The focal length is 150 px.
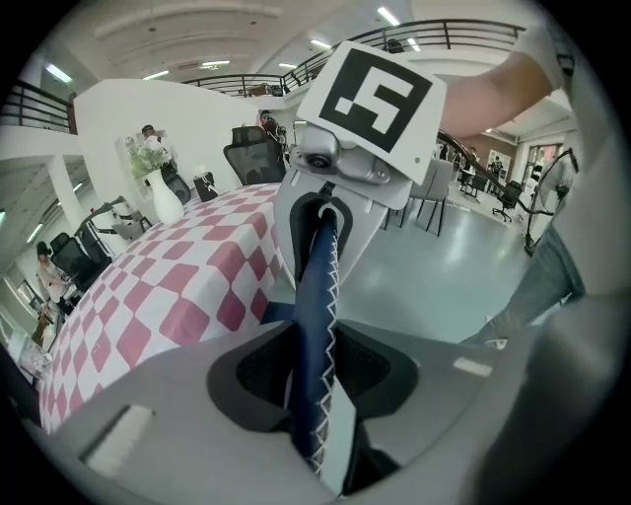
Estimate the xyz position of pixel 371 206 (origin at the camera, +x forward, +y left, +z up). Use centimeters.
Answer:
(11.7, -5.1, 3.6)

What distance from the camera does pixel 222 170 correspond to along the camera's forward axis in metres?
2.711

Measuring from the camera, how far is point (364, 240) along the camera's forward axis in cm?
12.5

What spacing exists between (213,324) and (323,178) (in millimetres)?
280

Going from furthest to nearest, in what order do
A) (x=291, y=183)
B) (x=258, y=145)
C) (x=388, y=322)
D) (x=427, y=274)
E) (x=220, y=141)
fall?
1. (x=220, y=141)
2. (x=258, y=145)
3. (x=427, y=274)
4. (x=388, y=322)
5. (x=291, y=183)

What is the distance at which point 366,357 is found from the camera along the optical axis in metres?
0.062

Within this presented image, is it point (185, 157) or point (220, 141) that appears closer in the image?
point (185, 157)

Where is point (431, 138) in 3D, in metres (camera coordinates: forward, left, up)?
(0.061, -0.072, 0.066)

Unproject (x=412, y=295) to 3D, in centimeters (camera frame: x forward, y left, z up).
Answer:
(94.0, -74.7, -33.8)

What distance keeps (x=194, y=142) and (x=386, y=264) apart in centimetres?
382.4

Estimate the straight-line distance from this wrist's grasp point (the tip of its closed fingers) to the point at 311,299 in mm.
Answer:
16

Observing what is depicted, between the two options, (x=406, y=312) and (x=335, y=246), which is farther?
(x=406, y=312)

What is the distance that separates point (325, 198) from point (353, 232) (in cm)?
3.9

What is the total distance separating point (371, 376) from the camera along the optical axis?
0.058 m

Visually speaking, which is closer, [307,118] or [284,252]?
[307,118]

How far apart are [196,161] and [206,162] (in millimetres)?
206

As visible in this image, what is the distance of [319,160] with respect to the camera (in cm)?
9.4

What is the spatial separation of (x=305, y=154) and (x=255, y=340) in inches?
4.70

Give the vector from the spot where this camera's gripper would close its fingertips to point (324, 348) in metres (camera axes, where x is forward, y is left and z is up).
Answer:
(-0.027, -0.001, -0.009)

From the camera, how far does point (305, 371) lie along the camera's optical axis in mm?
77

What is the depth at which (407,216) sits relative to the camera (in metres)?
1.777

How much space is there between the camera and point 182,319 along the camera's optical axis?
0.161m

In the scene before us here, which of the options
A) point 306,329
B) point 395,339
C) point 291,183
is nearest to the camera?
point 395,339

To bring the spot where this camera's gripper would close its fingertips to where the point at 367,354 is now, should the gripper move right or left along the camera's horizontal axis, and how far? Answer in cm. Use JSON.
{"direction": "right", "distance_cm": 1.9}

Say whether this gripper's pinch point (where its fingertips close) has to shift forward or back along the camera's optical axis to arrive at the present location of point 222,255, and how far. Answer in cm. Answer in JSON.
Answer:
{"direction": "forward", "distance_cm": 15.0}

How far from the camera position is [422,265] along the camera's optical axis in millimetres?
1128

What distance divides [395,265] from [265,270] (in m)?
1.152
